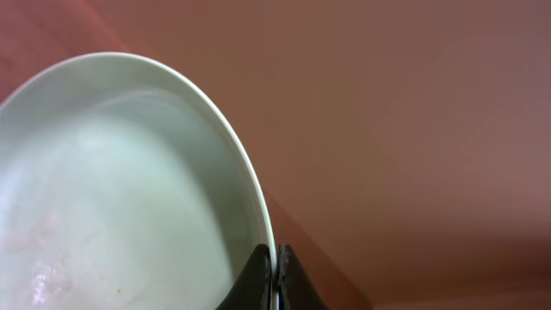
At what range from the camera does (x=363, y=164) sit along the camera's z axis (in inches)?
20.53

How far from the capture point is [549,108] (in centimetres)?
39.7

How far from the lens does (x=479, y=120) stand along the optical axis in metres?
0.426

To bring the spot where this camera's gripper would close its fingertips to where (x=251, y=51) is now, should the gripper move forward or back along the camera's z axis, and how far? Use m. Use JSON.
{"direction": "forward", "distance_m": 0.322}

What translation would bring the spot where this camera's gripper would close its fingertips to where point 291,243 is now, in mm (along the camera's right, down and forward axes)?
(41, 164, 527)

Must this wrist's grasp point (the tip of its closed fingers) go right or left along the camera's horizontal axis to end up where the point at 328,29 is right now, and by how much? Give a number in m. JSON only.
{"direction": "right", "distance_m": 0.076}

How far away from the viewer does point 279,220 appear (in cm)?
61.8

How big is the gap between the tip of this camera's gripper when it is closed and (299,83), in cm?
37.4

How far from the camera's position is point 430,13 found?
347mm

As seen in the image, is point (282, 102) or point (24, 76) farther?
point (282, 102)

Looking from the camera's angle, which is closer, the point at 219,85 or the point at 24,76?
the point at 24,76

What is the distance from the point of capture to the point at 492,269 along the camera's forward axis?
0.663m

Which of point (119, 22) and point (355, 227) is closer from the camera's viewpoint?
point (119, 22)

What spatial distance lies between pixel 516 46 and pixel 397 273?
59.9cm

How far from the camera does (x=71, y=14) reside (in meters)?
0.382

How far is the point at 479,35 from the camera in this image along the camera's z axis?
13.95 inches

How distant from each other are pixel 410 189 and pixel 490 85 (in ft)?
0.746

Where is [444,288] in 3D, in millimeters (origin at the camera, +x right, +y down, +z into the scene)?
(467, 364, 751)

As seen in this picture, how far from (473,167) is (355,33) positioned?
1.055ft

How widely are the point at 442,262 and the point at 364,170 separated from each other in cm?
36.8

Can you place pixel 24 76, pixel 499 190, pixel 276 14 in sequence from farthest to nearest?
pixel 499 190 → pixel 276 14 → pixel 24 76

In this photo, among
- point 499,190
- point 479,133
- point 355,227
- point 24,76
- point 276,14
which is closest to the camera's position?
point 24,76

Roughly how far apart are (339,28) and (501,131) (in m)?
0.304

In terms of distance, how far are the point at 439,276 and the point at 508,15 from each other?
641 millimetres

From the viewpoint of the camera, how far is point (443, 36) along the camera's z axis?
0.362 m

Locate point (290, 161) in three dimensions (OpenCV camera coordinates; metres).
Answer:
(0.034, 0.015, 0.546)

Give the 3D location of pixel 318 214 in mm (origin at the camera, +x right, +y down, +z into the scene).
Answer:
(105, 138, 636)
